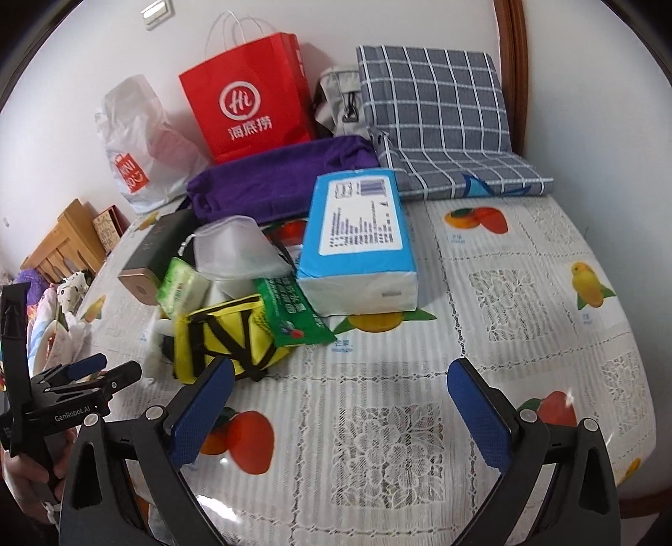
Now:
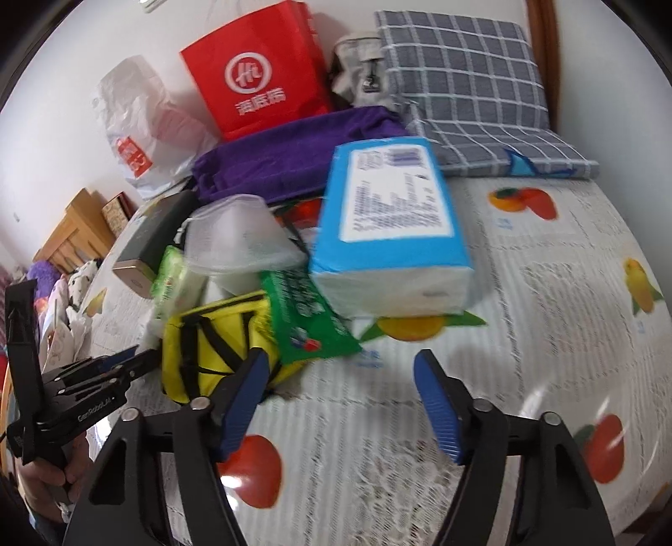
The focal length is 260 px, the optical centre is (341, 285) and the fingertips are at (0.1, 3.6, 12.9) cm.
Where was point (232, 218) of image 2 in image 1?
[230, 235]
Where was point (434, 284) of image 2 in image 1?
[390, 286]
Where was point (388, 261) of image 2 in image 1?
[355, 269]
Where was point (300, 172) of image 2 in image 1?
[287, 197]
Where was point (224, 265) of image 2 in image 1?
[226, 272]
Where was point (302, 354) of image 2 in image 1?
[290, 340]
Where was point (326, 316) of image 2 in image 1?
[308, 313]
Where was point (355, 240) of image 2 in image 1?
[330, 254]
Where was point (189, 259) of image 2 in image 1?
[198, 267]
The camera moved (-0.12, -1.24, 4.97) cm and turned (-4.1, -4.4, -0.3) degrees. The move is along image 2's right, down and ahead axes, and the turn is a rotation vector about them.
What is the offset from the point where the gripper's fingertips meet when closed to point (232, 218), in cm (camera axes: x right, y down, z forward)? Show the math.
In image 1: (230, 235)
Lens distortion: small
Without the rotation = (230, 235) rotated by (4.1, 4.4, 0.3) degrees = (252, 217)
Parallax in x = 252 - 232 = 20 px
Pixels from centre = 252 - 341 = -89 px
Depth = (focal length * move right - pixels from centre * move ahead) / parallax = (260 * (-0.12) - (-89) * 4.97) / 20 = (-31.2 - (-442.33)) / 20 = 411.13 / 20 = 20.6 cm
Right of the camera: about -9.5 cm
Down from the camera: about -5.9 cm
From the fingertips = (right, down, depth) - fingertips = (-9.5, -5.9, 20.6) - (0.1, 3.6, 12.9) = (-9.6, -9.5, 7.7) cm
Between the fingers? no
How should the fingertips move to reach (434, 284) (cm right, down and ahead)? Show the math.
In image 1: (390, 286)
Lens distortion: too large to triangulate
Depth: about 13.8 cm
Right of the camera: about 5.2 cm
Down from the camera: about -0.1 cm
From the fingertips = (right, down, depth) - fingertips = (5.2, -0.1, 13.8) - (0.1, 3.6, 12.9) = (5.1, -3.7, 0.9) cm
Between the fingers? no
